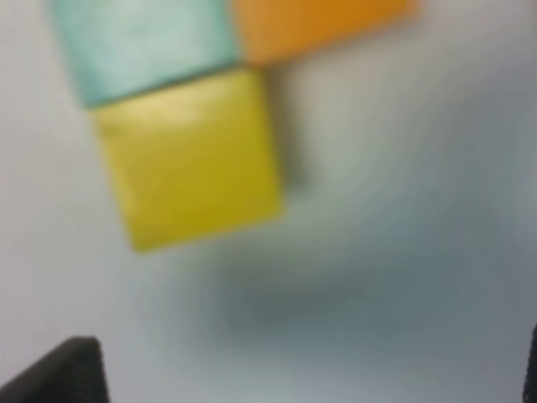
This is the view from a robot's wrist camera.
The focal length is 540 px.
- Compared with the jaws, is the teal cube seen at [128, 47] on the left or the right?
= left
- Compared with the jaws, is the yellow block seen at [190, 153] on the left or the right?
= left
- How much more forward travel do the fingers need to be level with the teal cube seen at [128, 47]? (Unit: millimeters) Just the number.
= 31
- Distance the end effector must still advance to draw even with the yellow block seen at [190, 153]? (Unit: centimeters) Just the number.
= 2.9
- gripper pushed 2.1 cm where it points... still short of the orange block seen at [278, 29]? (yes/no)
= yes
